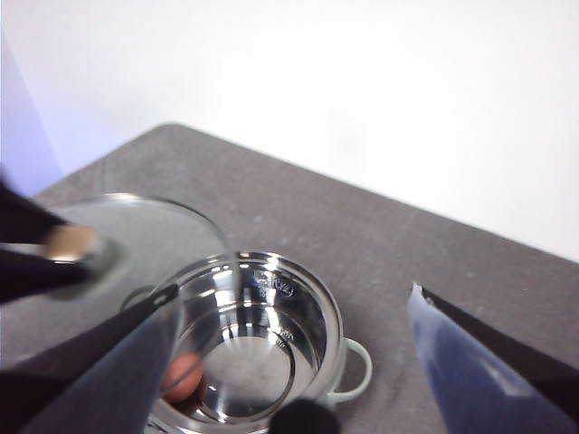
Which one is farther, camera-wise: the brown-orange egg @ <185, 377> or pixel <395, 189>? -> The farther one is pixel <395, 189>.
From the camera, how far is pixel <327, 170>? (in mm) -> Around 909 mm.
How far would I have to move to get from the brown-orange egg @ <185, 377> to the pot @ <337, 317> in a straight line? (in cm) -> ~40.0 cm
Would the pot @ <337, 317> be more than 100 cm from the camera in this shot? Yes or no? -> no
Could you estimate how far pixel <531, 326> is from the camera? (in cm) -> Roughly 62.5 cm.
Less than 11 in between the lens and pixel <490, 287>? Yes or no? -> no
